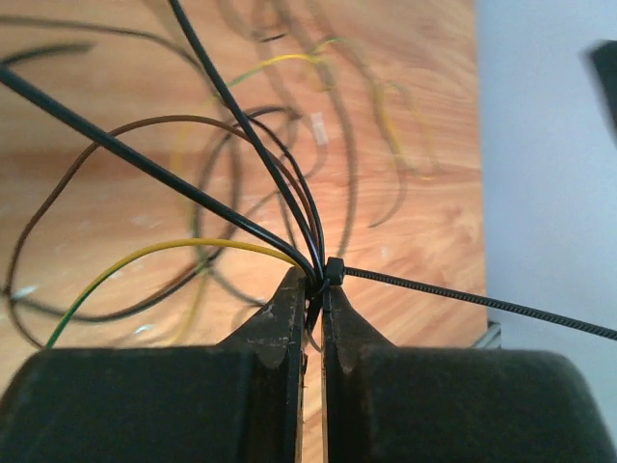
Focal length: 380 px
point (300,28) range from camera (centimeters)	29
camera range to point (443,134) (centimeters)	48
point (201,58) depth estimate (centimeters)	22
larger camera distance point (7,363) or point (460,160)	point (460,160)
